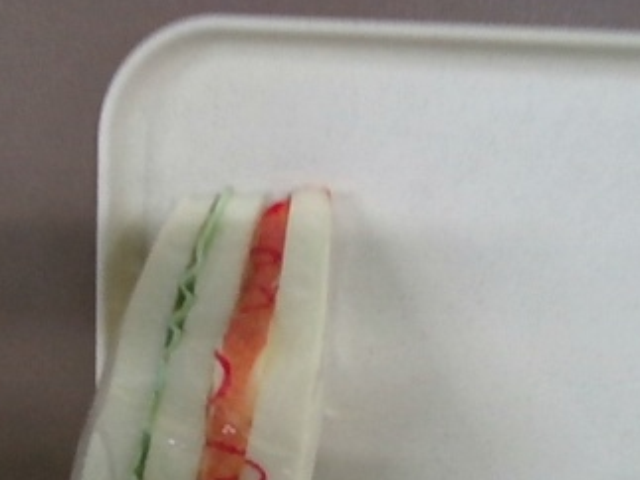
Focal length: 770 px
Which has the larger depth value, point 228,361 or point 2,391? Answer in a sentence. Between point 228,361 and point 2,391, the greater distance from the camera belongs to point 2,391.
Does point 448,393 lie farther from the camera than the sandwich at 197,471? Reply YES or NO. YES
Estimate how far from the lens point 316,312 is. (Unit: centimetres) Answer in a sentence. Point 316,312 sits 18.6 centimetres from the camera.
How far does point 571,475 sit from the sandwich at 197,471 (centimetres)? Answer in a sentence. A string stretched from the sandwich at 197,471 to point 571,475 would measure 12.4 centimetres.
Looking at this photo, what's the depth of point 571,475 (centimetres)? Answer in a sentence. From the lens, point 571,475 is about 22.6 centimetres away.
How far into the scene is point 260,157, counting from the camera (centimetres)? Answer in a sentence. In this image, the depth of point 260,157 is roughly 22.9 centimetres.
